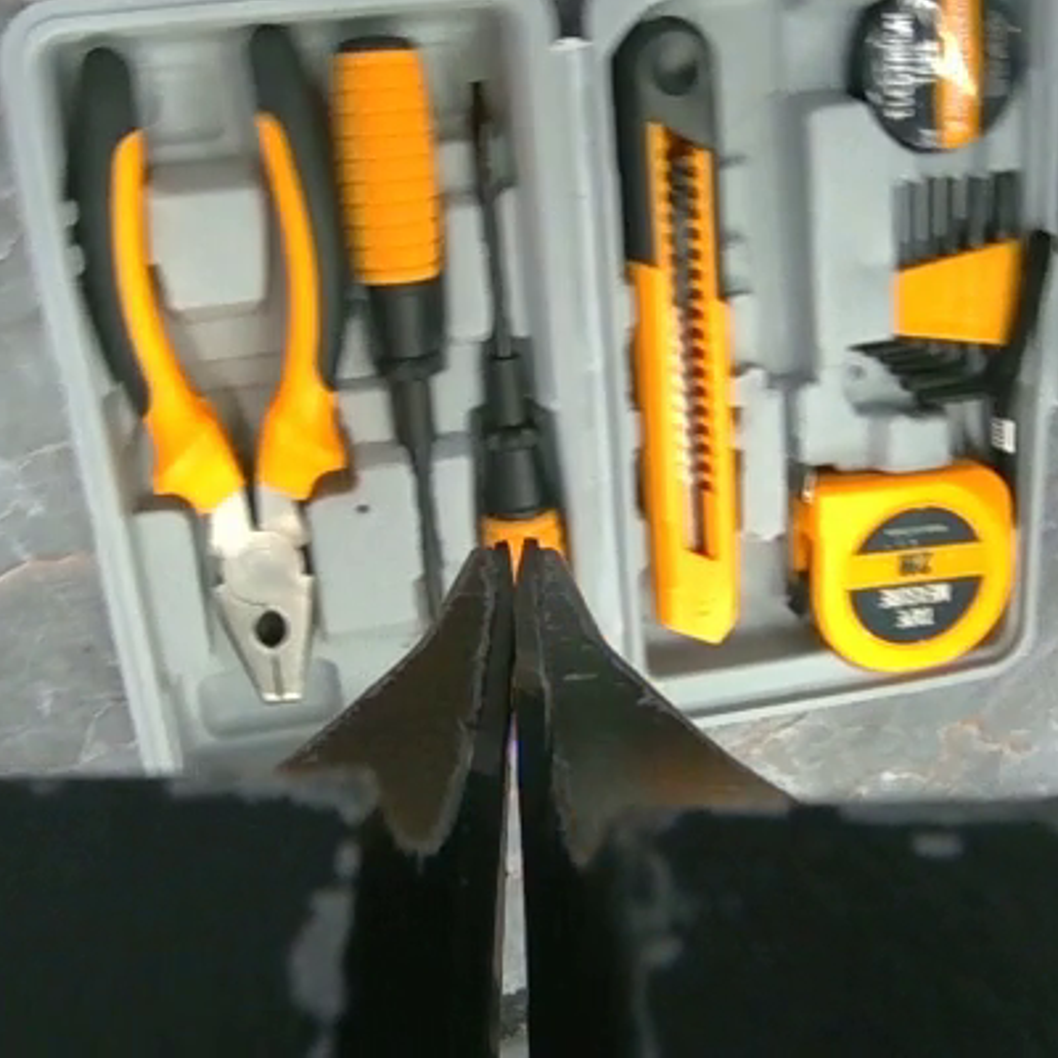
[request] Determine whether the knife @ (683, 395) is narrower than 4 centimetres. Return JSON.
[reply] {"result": true}
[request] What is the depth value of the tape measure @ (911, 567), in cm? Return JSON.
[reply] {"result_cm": 31.2}
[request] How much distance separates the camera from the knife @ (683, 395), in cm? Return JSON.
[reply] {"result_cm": 29.0}
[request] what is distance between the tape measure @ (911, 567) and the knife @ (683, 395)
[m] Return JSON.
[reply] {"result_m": 0.083}
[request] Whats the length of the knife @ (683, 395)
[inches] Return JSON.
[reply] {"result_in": 6.3}
